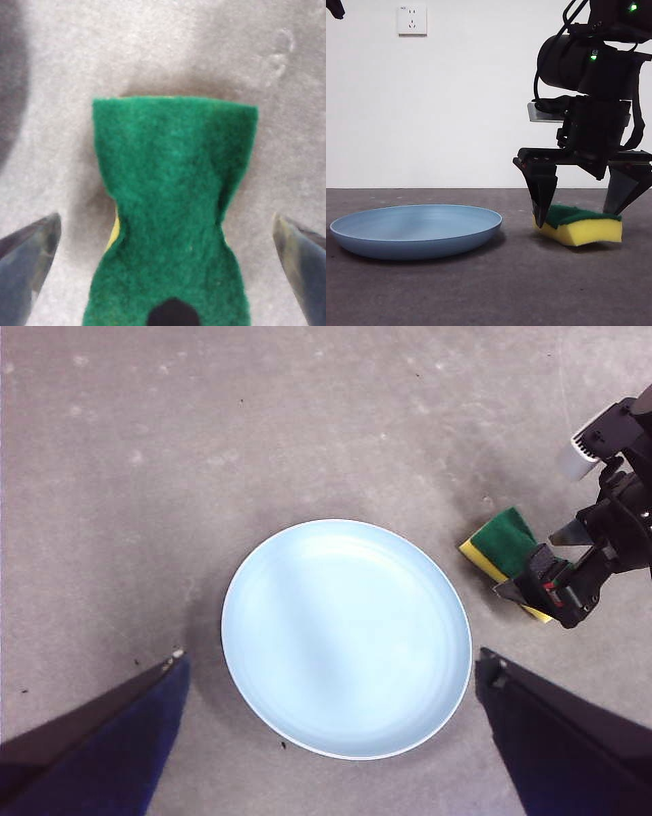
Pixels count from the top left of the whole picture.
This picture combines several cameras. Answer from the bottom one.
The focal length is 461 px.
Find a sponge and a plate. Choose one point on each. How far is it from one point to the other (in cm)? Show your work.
Sponge: at (500, 547), depth ≈ 43.8 cm
Plate: at (347, 638), depth ≈ 38.6 cm
Offset in the image plane ≈ 16.6 cm
Depth offset = 43.8 - 38.6 = 5.2 cm
Total distance = √(offset in the image plane² + depth offset²) = √(16.6² + 5.2²) = 17.4 cm
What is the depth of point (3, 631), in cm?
33.9
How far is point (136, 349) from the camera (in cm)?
51.1
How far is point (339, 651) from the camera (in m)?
0.38
